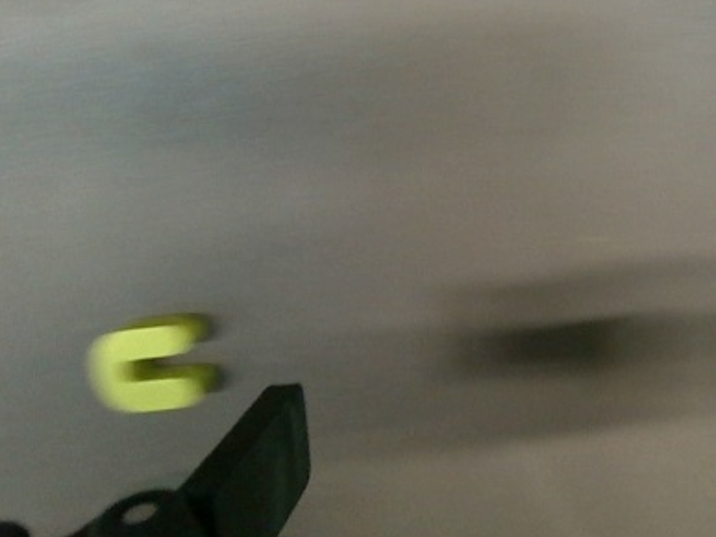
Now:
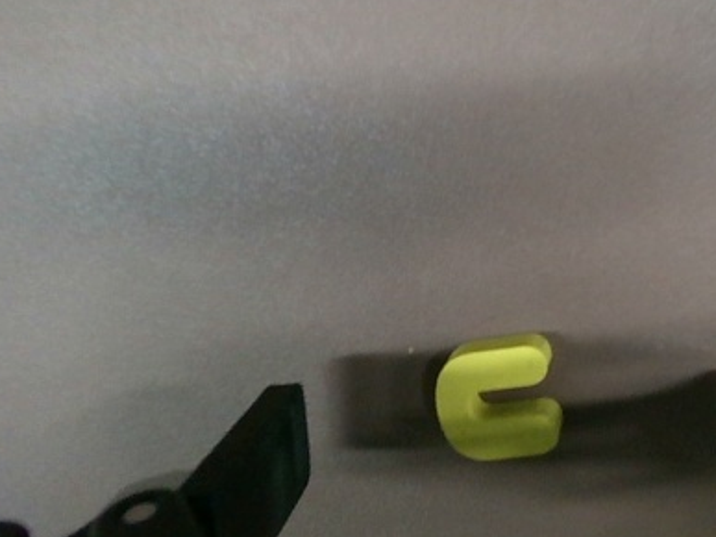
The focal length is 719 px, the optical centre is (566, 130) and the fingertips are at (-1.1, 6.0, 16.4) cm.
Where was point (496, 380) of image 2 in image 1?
[141, 352]
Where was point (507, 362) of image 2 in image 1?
[150, 338]
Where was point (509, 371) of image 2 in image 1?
[151, 345]
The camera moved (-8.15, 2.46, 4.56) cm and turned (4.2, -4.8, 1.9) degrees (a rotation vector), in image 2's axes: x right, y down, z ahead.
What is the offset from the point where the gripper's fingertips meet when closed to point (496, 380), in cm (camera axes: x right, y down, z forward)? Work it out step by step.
Match in image 1: (141, 352)
Lens distortion: small
Without the rotation = (141, 352) rotated by (-4.2, 4.8, -1.9) degrees = (217, 413)
Parallax in x = 217 - 496 = -279 px
Pixels from centre = 217 - 566 = -349 px
Depth = (focal length * move right - pixels from centre * move ahead) / parallax = (719 * (-8.15) - (-349) * 4.56) / (-279) = (-5859.85 - (-1591.44)) / (-279) = -4268.41 / (-279) = 15.3 cm
Right of the camera = (x - centre x) * depth / focal length = (496 - 566) * 15.3 / 719 = -1.5 cm
Down from the camera = (y - centre y) * depth / focal length = (380 - 130) * 15.3 / 719 = 5.3 cm
Offset = (right, down, depth) - fingertips = (-1.5, 5.3, 15.3) - (-1.1, 6.0, 16.4) = (-0.4, -0.7, -1.1) cm
Between the fingers? yes
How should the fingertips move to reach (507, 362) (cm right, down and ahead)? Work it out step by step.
Match in image 1: (150, 338)
Lens distortion: small
Without the rotation = (150, 338) rotated by (-4.2, 4.8, -1.9) degrees = (226, 399)
Parallax in x = 226 - 507 = -281 px
Pixels from centre = 226 - 566 = -340 px
Depth = (focal length * move right - pixels from centre * move ahead) / parallax = (719 * (-8.15) - (-340) * 4.56) / (-281) = (-5859.85 - (-1550.4)) / (-281) = -4309.45 / (-281) = 15.3 cm
Right of the camera = (x - centre x) * depth / focal length = (507 - 566) * 15.3 / 719 = -1.3 cm
Down from the camera = (y - centre y) * depth / focal length = (362 - 130) * 15.3 / 719 = 4.9 cm
Offset = (right, down, depth) - fingertips = (-1.3, 4.9, 15.3) - (-1.1, 6.0, 16.4) = (-0.2, -1.1, -1.1) cm
Between the fingers? maybe
